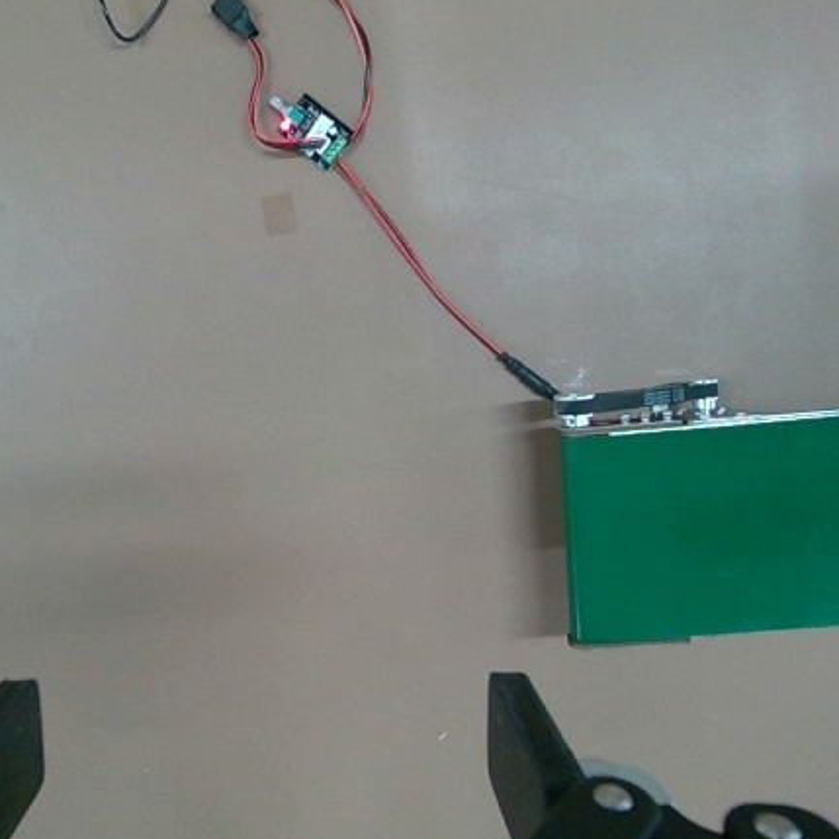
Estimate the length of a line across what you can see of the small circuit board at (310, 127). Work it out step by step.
True size ≈ 6.6 cm
Edge pixels: (273, 97), (341, 152)
Apparent size = √((341 − 273)² + (152 − 97)²) = 87 px
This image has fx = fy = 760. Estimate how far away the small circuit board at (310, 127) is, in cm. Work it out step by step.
Distance from the camera = focal length × true size / apparent size = 760 × 6.6 / 87 = 57.7 cm
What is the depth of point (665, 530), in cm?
51.8
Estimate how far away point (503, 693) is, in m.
0.142
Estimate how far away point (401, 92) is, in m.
0.562
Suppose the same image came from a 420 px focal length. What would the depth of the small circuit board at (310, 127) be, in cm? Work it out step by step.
Distance from the camera = focal length × true size / apparent size = 420 × 6.6 / 87 = 31.9 cm
